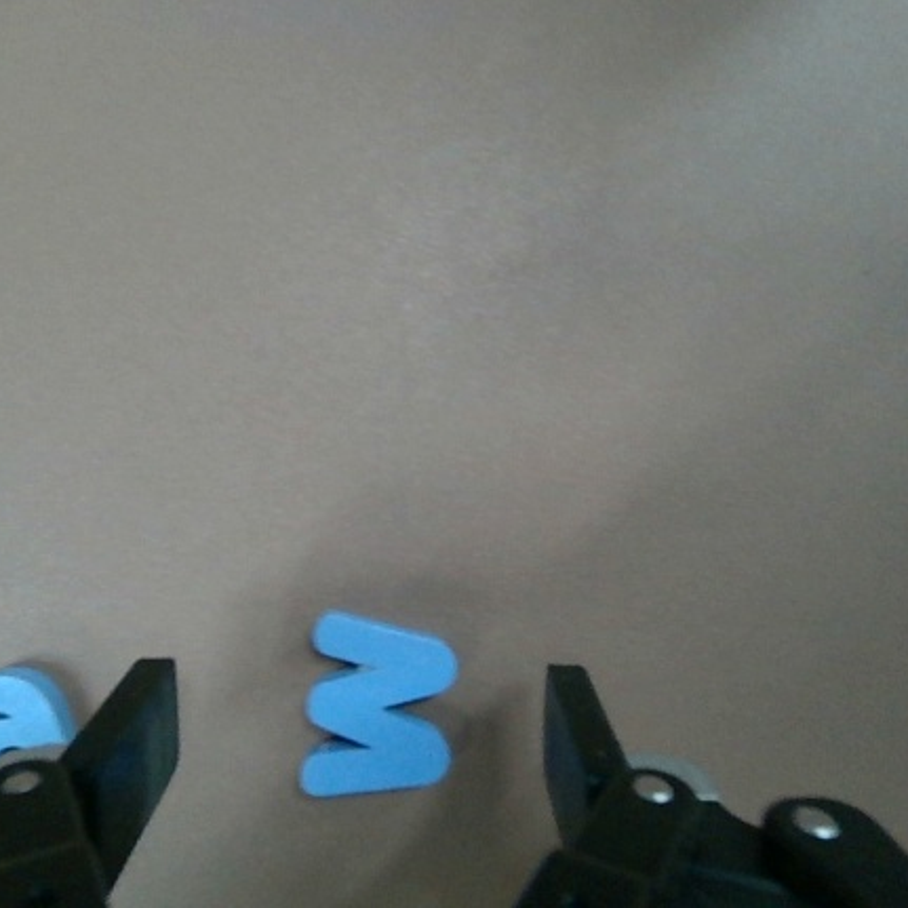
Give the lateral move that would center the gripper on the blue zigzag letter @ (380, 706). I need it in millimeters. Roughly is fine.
right 4 millimetres
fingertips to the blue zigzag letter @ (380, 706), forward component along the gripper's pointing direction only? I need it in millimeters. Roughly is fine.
approximately 12 millimetres
